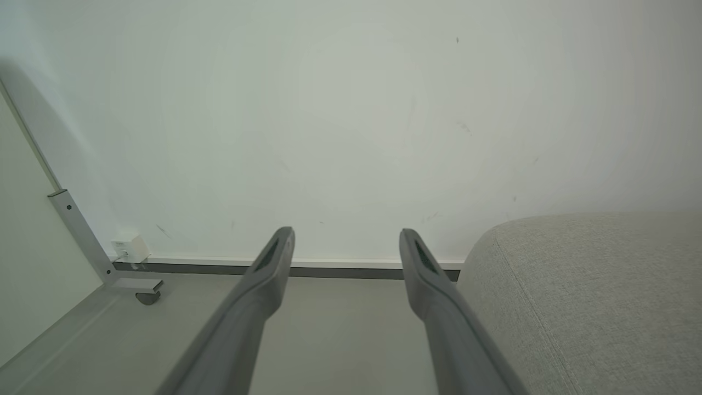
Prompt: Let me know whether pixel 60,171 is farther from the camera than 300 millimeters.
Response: Yes

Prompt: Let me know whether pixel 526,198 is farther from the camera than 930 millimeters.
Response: No

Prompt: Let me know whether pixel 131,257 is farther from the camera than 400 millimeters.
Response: Yes

